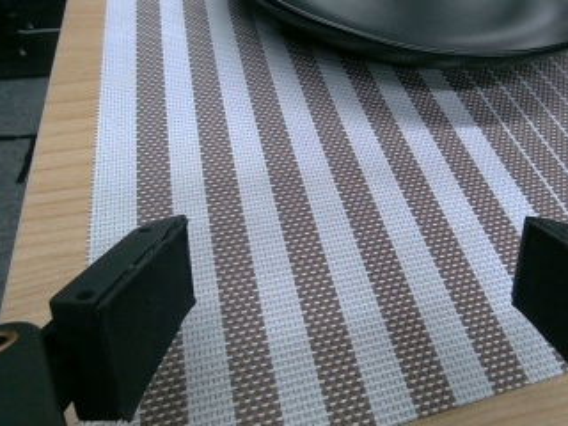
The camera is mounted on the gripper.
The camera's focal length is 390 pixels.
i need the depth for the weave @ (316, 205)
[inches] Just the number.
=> 5.3
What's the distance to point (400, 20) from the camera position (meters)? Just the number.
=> 0.194
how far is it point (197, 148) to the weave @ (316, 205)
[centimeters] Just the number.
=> 5.1
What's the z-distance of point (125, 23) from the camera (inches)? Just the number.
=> 7.6
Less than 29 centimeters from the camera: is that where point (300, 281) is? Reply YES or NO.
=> YES.
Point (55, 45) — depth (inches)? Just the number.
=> 47.2
